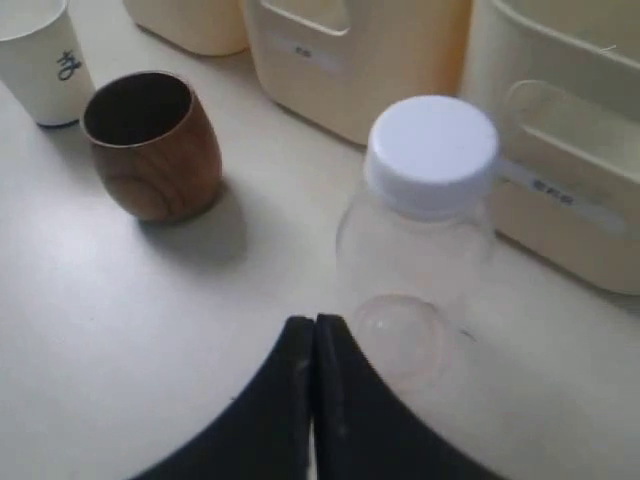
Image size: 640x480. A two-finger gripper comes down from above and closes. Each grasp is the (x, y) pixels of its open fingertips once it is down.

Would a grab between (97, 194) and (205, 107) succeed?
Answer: Yes

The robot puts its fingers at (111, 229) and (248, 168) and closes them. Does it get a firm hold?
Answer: No

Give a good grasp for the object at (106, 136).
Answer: [[82, 176], [223, 122]]

